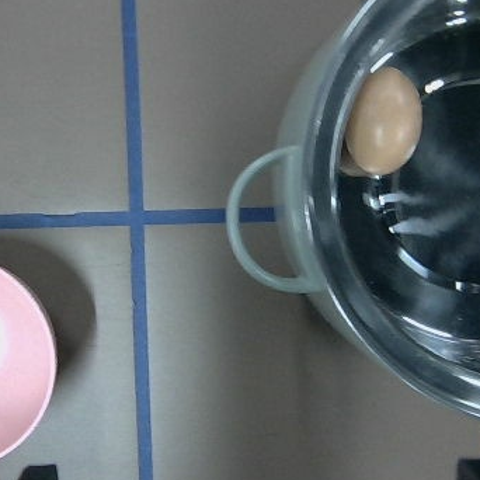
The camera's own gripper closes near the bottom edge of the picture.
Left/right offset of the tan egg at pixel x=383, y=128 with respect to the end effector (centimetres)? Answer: right: 8.8 centimetres
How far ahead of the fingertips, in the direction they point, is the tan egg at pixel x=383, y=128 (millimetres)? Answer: 209 millimetres
